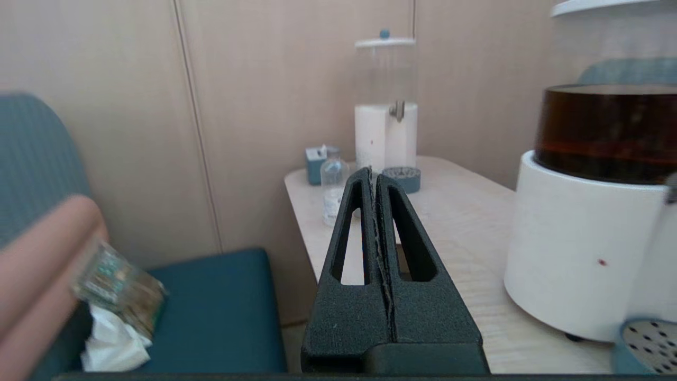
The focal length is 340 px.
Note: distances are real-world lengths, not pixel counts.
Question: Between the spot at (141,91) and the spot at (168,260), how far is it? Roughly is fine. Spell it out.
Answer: six hundred forty-one millimetres

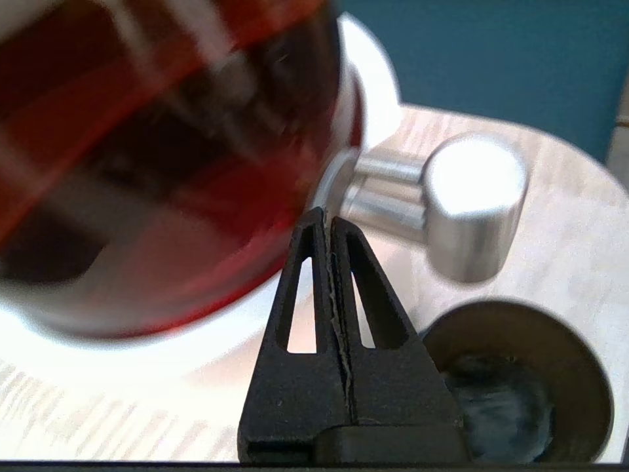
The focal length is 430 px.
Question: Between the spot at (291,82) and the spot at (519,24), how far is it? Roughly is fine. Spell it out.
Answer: one thousand seventy-three millimetres

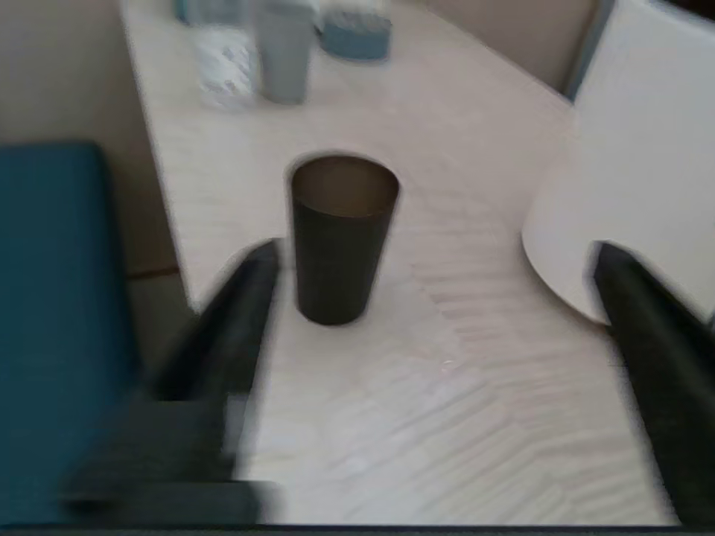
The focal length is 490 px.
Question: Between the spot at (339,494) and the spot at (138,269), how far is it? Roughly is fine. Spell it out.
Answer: one thousand two hundred ninety-six millimetres

